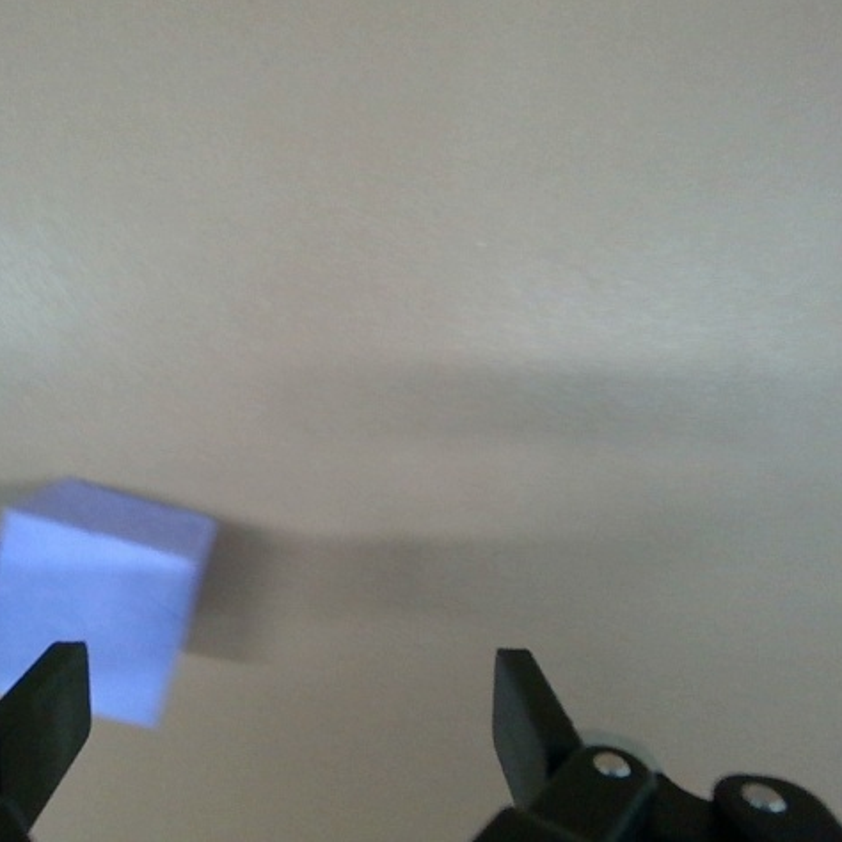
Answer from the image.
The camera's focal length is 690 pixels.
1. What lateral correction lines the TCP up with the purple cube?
2.8 inches left
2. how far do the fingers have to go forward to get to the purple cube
2.3 inches
